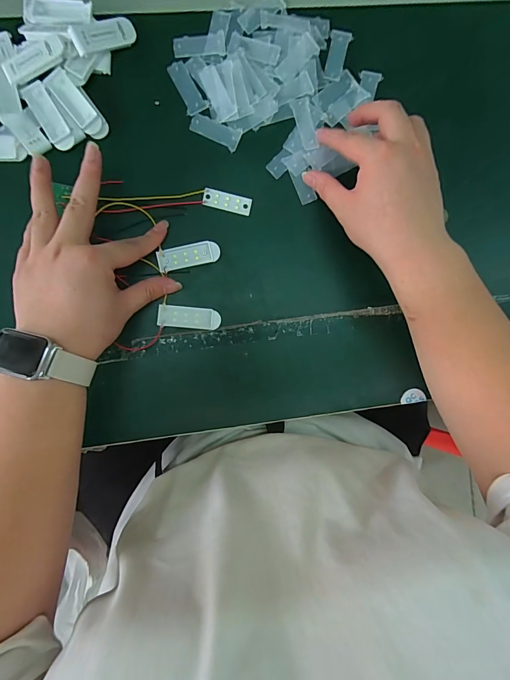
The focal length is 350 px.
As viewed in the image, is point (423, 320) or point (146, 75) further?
point (146, 75)

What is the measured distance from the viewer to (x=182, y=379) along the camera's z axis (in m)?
0.34

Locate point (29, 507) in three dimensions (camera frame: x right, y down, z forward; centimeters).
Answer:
(-16.0, 11.9, 24.8)

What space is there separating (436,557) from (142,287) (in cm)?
28.8

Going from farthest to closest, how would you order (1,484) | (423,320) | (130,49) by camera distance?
(130,49)
(423,320)
(1,484)

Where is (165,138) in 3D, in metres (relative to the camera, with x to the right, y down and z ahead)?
(-0.085, -0.191, 0.332)

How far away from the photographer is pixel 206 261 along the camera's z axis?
0.33 meters

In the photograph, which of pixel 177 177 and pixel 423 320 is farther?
pixel 177 177

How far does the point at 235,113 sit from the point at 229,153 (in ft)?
0.12

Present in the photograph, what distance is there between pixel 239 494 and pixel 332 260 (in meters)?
0.23

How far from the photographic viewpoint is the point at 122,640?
0.18 metres

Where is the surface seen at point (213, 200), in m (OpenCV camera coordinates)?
(-0.040, -0.134, 0.337)

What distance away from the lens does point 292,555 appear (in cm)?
23.1

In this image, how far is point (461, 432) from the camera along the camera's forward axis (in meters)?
0.32

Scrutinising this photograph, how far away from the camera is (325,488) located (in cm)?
28.5

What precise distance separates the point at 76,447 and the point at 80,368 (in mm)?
63

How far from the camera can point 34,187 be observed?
28.4cm

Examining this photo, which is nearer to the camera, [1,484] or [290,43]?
[1,484]

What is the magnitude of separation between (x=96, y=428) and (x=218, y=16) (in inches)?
15.89

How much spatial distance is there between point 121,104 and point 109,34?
2.10 inches

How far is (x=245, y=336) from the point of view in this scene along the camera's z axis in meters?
0.34

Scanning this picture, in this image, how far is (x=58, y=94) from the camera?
0.31 metres

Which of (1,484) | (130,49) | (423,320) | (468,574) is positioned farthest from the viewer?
(130,49)
